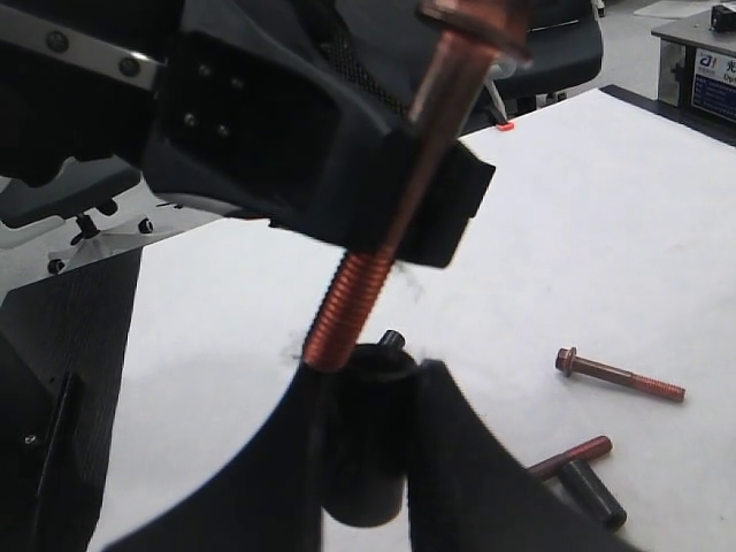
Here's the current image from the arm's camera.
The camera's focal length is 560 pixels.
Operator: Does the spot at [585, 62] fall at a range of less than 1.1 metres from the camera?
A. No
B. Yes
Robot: A
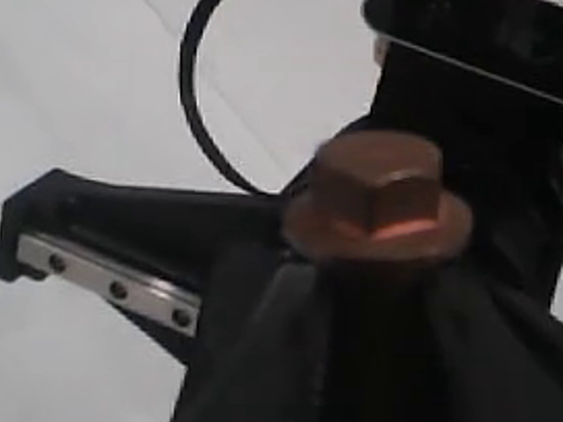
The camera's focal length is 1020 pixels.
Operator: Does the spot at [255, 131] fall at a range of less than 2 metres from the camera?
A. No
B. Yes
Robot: B
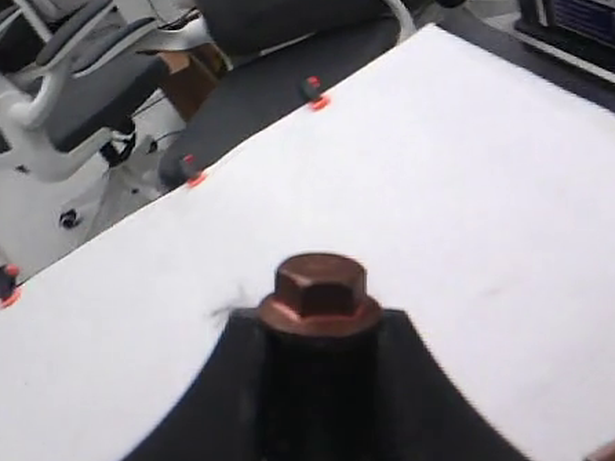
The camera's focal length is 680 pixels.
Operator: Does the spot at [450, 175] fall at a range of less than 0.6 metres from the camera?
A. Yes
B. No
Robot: A
